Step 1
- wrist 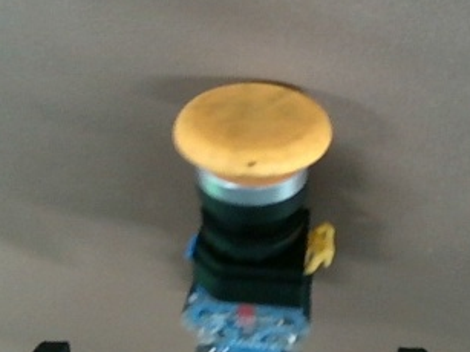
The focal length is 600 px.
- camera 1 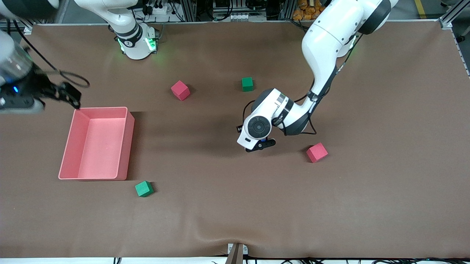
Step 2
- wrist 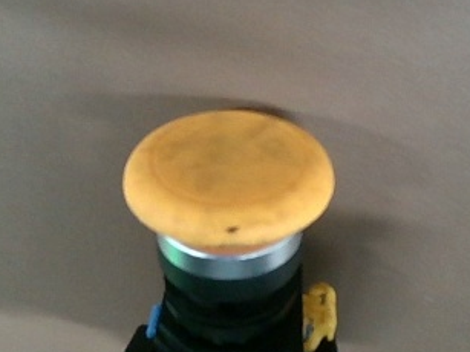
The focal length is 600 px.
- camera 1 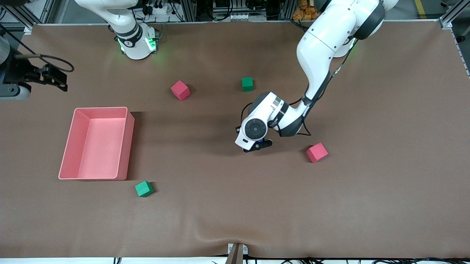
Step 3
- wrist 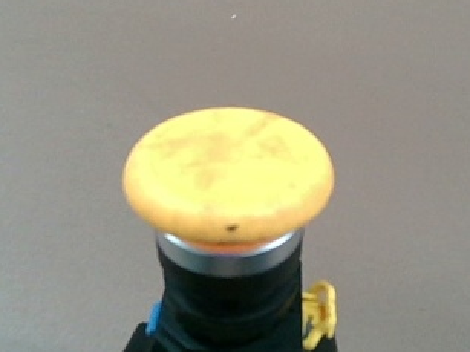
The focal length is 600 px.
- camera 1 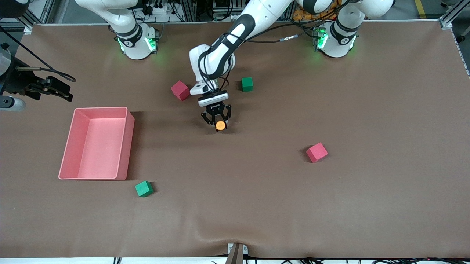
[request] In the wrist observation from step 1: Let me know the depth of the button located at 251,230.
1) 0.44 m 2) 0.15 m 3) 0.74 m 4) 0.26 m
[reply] 2)
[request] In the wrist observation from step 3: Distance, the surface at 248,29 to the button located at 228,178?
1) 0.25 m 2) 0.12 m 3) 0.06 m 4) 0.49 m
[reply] 1)
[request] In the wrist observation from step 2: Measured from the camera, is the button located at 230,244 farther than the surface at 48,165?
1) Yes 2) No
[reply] 2)
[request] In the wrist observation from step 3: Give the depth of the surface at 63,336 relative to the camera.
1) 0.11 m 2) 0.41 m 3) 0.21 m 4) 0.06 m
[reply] 3)
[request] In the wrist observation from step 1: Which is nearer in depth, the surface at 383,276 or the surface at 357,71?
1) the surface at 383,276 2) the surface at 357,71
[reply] 2)
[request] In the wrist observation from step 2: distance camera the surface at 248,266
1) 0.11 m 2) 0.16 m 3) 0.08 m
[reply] 1)
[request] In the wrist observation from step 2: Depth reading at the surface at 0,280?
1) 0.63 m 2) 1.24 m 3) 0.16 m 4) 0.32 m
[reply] 3)
